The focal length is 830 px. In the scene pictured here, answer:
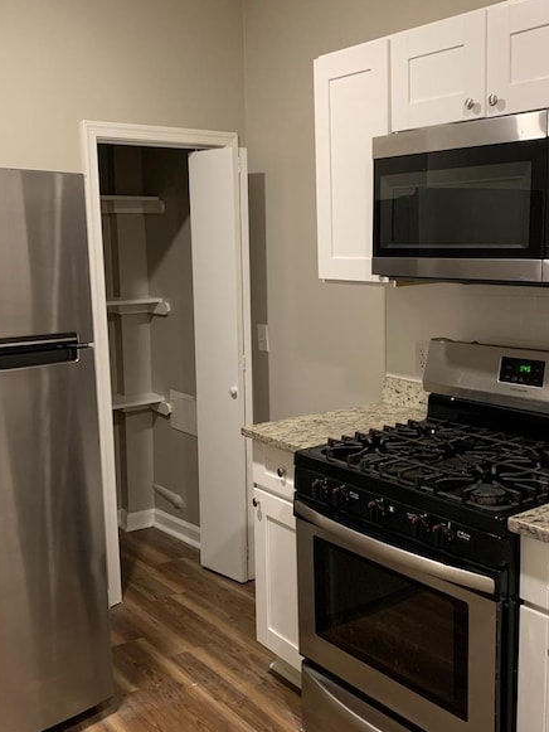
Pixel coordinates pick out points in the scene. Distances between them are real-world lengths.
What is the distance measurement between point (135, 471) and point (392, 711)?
2.64 metres

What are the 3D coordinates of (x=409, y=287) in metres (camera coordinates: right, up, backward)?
(0.50, 0.29, -3.03)

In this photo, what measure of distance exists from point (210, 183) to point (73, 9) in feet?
2.87

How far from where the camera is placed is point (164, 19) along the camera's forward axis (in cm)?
356

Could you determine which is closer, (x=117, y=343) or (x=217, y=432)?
(x=217, y=432)

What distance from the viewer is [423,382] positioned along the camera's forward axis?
289 centimetres

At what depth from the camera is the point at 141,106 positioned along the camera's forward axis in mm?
3550

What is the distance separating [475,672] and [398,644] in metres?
0.29

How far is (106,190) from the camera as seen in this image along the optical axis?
4456 millimetres

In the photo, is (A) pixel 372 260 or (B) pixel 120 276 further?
(B) pixel 120 276

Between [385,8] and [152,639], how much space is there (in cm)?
262

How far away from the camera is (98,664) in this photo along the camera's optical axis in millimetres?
2770

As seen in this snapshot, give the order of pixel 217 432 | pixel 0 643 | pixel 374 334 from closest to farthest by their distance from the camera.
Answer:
pixel 0 643 → pixel 374 334 → pixel 217 432

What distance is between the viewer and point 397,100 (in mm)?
2482

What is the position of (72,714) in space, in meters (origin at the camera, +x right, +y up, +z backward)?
(-0.66, -1.14, -2.73)

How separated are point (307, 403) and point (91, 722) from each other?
1542mm

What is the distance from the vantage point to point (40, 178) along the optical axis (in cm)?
245

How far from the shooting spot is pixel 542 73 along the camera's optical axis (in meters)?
2.06

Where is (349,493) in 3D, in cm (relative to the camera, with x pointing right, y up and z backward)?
(21, -35, -230)

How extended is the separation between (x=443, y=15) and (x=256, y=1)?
119cm

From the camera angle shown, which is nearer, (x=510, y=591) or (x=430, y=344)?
(x=510, y=591)

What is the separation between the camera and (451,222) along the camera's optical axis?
2304 mm

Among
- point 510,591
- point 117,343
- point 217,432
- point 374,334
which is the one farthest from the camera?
point 117,343
